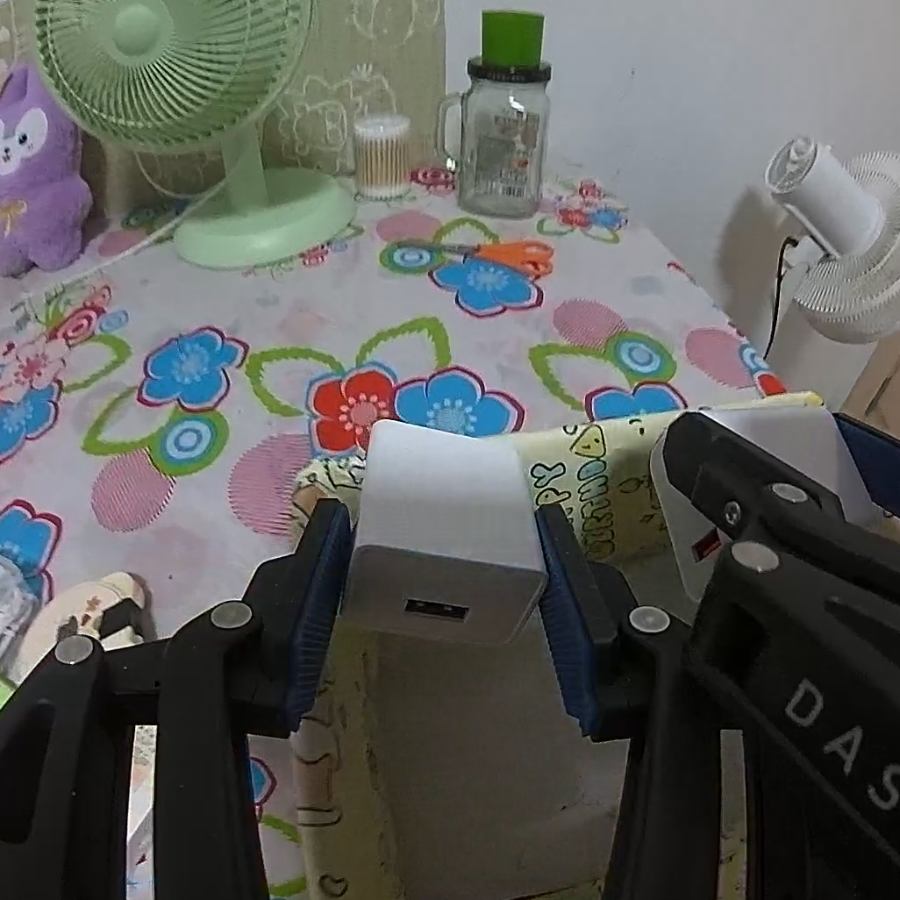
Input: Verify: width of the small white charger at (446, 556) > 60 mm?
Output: No
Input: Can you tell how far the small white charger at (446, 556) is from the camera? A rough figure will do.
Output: Close to 4 in.
